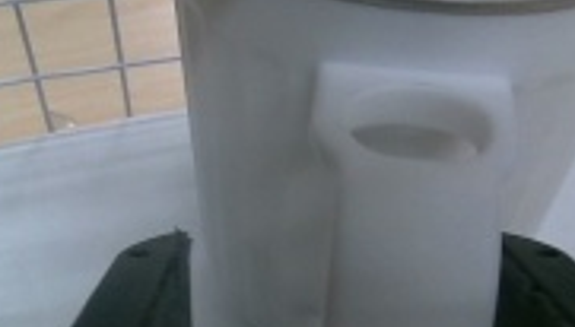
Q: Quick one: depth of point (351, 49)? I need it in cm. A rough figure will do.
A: 9 centimeters
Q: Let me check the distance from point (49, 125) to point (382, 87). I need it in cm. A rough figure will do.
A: 16 centimeters
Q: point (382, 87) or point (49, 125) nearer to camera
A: point (382, 87)
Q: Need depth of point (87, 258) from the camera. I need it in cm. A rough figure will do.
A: 19 centimeters
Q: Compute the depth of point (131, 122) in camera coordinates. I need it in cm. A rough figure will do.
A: 23 centimeters
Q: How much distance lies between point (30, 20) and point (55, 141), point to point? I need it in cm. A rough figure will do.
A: 9 centimeters
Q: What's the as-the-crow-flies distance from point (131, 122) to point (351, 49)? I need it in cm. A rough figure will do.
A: 15 centimeters
